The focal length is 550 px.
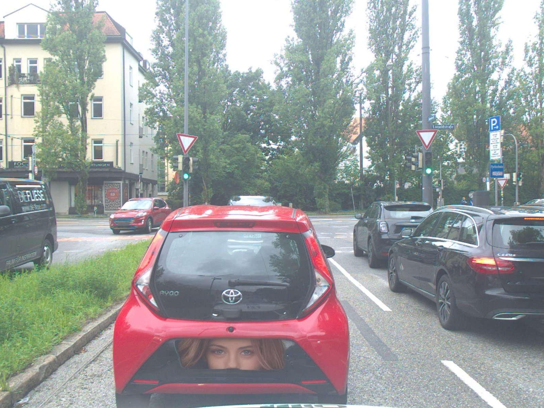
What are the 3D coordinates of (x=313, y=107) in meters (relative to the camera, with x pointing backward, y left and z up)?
(-52.79, -4.04, 8.84)

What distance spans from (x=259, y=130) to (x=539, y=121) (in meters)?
35.3

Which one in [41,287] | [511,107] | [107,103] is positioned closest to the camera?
[41,287]

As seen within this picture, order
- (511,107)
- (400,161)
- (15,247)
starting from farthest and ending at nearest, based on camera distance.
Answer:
(400,161) → (511,107) → (15,247)

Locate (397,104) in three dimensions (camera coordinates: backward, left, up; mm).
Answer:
(-57489, -13208, 9906)

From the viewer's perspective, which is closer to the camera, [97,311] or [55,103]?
[97,311]

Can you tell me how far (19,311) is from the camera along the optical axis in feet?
17.9

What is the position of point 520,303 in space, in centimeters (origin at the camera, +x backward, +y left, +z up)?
(-581, -263, -100)

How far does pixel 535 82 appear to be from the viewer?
5838cm

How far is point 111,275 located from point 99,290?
62 cm

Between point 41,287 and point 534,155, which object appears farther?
point 534,155

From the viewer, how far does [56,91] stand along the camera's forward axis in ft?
163

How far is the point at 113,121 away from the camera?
59054mm

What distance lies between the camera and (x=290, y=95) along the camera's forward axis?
4898 cm

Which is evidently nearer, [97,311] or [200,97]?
[97,311]

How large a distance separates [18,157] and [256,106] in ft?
108

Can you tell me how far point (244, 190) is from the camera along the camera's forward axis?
193 feet

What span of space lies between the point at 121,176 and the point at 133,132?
682cm

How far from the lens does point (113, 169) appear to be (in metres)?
59.0

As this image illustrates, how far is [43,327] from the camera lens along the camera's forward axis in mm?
5565

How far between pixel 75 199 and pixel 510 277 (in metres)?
59.2

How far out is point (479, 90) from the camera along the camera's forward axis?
55555mm

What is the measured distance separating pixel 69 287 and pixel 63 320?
1.51m
